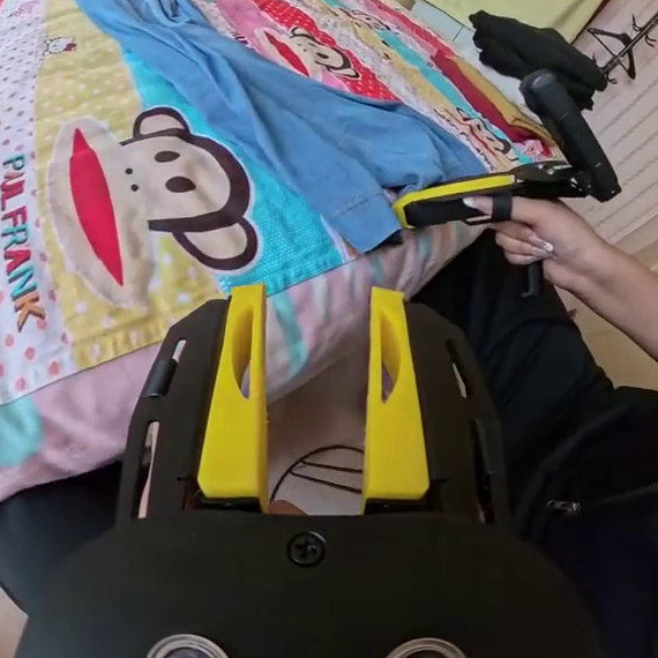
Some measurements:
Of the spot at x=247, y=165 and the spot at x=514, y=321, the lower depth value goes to the spot at x=247, y=165.
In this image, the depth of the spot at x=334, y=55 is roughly 43cm.
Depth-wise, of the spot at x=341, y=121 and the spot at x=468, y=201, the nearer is the spot at x=468, y=201.
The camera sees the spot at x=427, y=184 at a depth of 29cm.
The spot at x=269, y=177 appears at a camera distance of 26cm.
